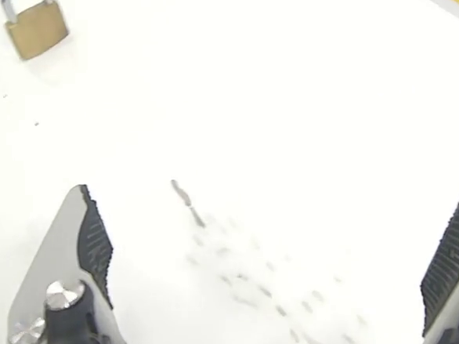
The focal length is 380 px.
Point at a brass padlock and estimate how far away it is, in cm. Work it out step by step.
Location: (36, 28)
Edges: (5, 24), (54, 0)
Apparent size = sqrt((54 - 5)**2 + (24 - 0)**2) = 55 px
Real size ~ 4.1 cm
Distance = focal length * real size / apparent size = 380 * 4.1 / 55 = 28.3 cm
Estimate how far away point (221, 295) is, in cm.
21.8
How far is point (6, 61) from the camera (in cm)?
29.0
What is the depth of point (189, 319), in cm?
20.8
